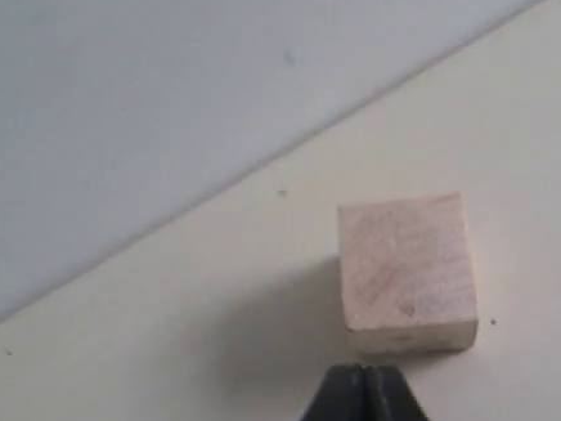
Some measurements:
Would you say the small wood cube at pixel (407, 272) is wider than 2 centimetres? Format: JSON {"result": true}
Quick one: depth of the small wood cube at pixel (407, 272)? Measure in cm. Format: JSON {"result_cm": 18.8}
